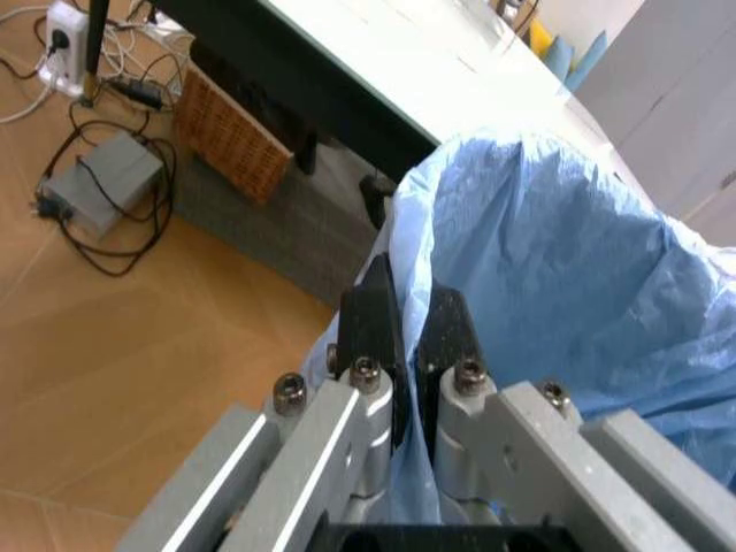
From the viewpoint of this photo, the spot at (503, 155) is 17 centimeters away.
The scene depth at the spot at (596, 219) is 19 centimeters.
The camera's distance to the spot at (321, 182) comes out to 131 centimeters.
